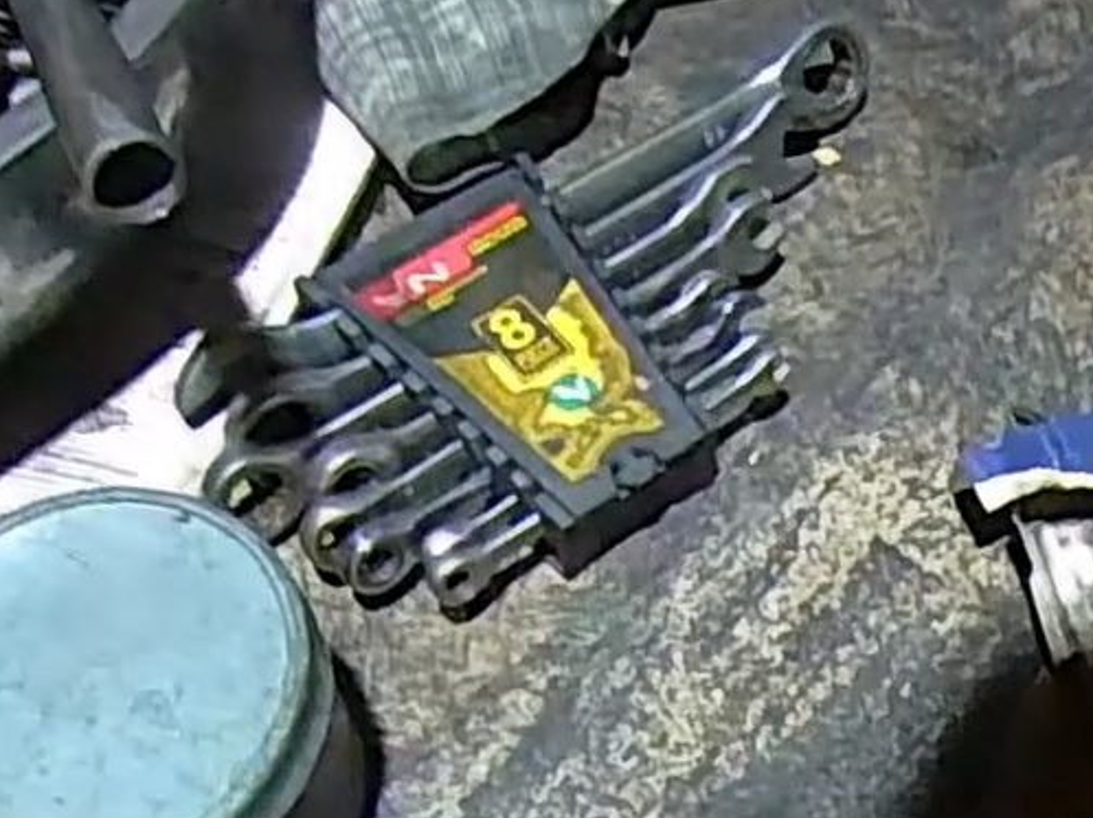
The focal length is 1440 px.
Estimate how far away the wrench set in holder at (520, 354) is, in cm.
49.7
